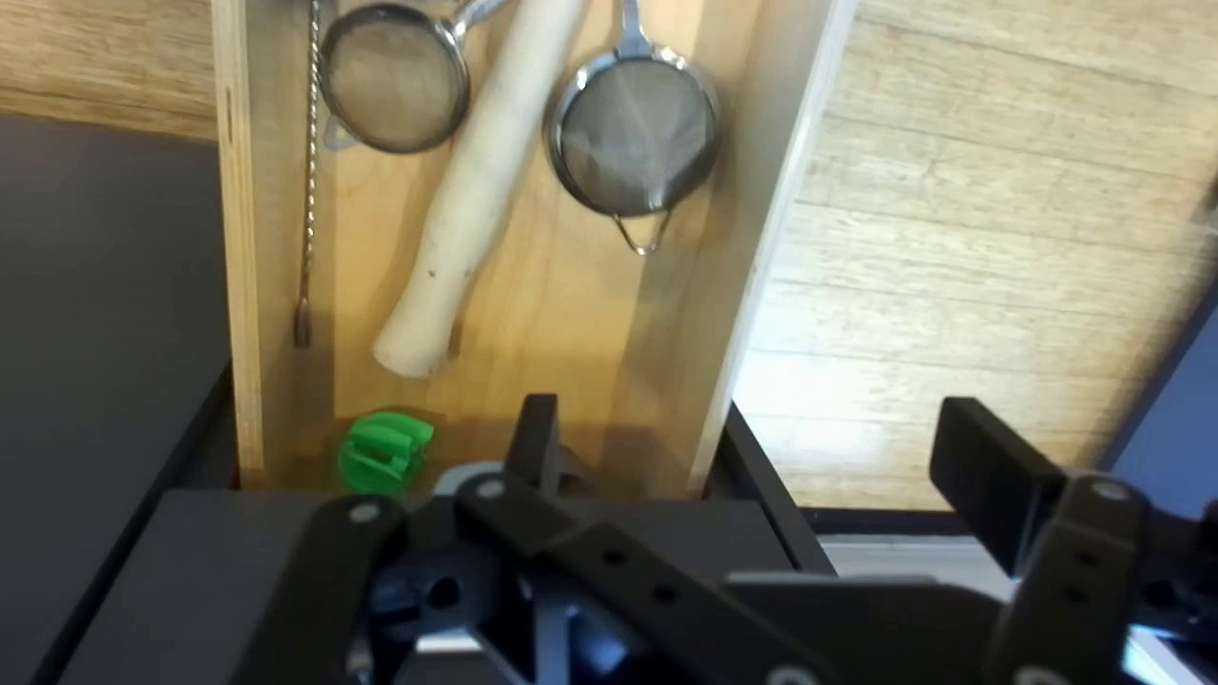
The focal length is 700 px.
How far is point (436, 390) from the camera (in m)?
0.47
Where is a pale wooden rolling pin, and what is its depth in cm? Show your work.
Location: (467, 212)
Endpoints: (447, 169), (511, 195)
Apparent size = sqrt((511 - 447)^2 + (195 - 169)^2) = 69 px
Actual size ≈ 3.6 cm
Distance = focal length * actual size / apparent size = 700 * 3.6 / 69 = 36.5 cm
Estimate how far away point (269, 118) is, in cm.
32.4
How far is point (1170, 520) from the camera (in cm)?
11.6
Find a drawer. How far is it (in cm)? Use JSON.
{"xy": [598, 324], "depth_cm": 47.0}
